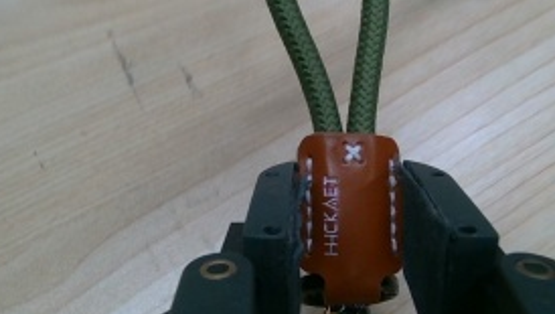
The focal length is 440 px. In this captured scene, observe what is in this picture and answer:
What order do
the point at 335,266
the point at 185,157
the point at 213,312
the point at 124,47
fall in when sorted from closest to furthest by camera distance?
the point at 213,312, the point at 335,266, the point at 185,157, the point at 124,47

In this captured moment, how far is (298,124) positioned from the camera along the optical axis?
0.165 metres

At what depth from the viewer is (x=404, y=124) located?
0.163 m

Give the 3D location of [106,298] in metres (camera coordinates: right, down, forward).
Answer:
(-0.056, 0.046, 0.144)

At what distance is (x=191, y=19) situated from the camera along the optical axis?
0.187 m

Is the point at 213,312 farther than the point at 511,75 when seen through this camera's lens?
No

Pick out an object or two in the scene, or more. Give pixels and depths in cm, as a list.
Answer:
- keychain (349, 221): 9.6 cm

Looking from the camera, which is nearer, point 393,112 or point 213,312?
point 213,312

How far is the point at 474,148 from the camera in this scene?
0.516 feet

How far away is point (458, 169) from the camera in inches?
6.09

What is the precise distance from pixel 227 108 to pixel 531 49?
12.4 centimetres

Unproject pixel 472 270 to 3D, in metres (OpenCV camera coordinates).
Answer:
(0.034, 0.020, 0.073)

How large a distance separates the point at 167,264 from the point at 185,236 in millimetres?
11

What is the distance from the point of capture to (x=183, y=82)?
0.175m

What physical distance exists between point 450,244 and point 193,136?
11.3 centimetres

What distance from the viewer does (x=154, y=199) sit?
15.7 cm

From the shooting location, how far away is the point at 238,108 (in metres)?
0.169

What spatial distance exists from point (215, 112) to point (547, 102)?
128 millimetres
